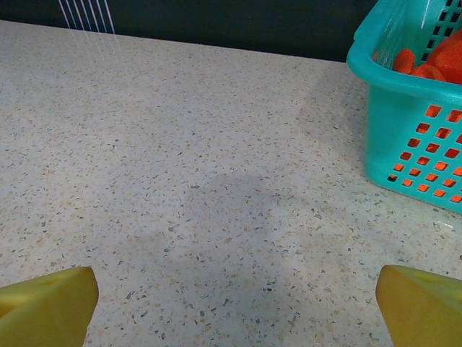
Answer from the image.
Quick check: if the gripper pushes 17 cm straight ahead, do the fingertips go beyond the basket at pixel (411,138)?
Yep
camera fixed. does the basket at pixel (411,138) move left or right to get centred horizontally?
Left
Ignoring horizontal offset, is the basket at pixel (411,138) down or up from the t-shirt at pixel (440,57) in the frame?
Down
Does a leftward translation of the gripper move it away from the t-shirt at pixel (440,57)?
Yep
